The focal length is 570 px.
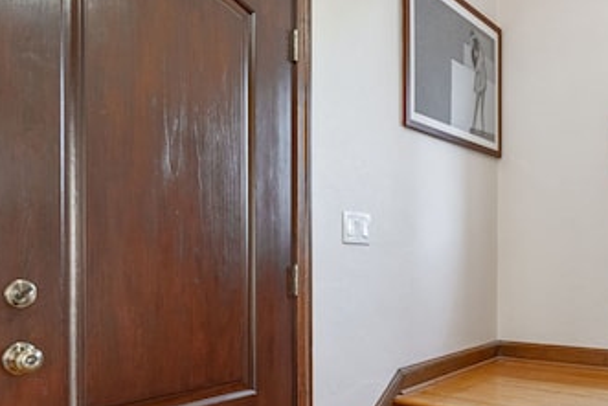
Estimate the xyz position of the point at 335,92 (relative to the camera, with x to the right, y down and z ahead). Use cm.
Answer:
(13, -40, 216)

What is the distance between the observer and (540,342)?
118 inches

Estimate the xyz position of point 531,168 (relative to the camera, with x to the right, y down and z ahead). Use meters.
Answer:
(1.31, -0.20, 3.12)

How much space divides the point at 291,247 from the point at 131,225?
554mm

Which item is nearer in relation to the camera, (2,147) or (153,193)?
(2,147)

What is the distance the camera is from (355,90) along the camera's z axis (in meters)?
2.25

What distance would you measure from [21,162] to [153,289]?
0.44 m

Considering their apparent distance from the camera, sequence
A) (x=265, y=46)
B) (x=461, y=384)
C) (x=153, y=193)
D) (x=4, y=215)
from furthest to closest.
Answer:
(x=461, y=384), (x=265, y=46), (x=153, y=193), (x=4, y=215)

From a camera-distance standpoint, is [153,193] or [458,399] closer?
[153,193]

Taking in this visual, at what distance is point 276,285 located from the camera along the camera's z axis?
6.18 ft

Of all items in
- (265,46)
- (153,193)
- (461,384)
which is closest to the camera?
(153,193)

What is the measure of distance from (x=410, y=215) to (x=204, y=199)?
3.55 ft

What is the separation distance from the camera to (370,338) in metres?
2.23

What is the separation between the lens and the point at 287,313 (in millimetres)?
1908

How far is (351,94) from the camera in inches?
87.9

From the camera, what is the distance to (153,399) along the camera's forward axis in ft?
5.14

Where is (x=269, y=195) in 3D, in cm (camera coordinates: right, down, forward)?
(-10, -2, 188)

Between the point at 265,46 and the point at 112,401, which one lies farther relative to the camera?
the point at 265,46

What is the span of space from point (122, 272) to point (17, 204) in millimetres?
289

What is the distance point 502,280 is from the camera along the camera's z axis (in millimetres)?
3174

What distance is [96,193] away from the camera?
1504 millimetres

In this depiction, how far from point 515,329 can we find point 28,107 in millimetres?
2662

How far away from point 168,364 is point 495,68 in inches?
98.6
